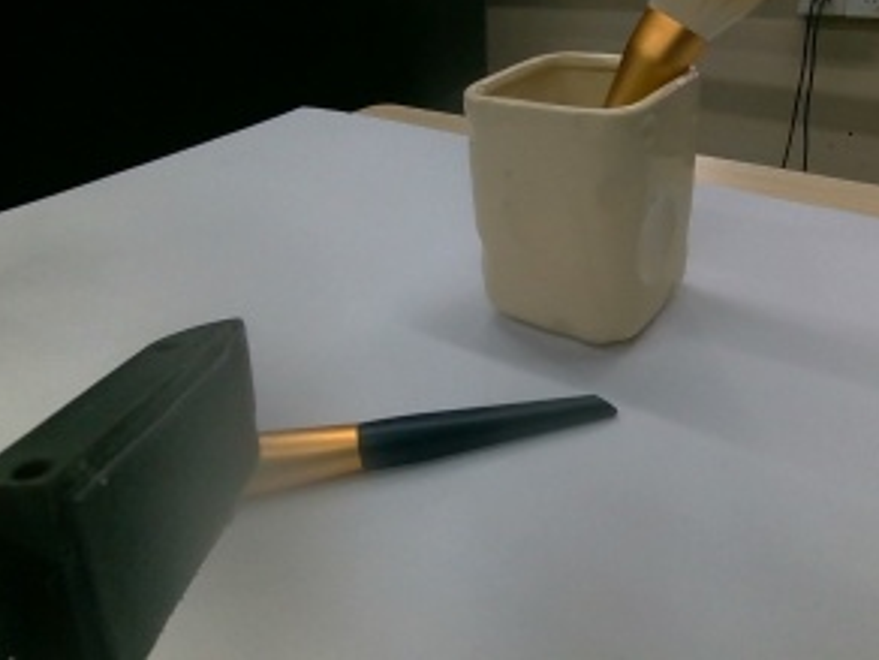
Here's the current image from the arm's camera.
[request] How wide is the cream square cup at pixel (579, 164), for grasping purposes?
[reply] 3.7 inches.
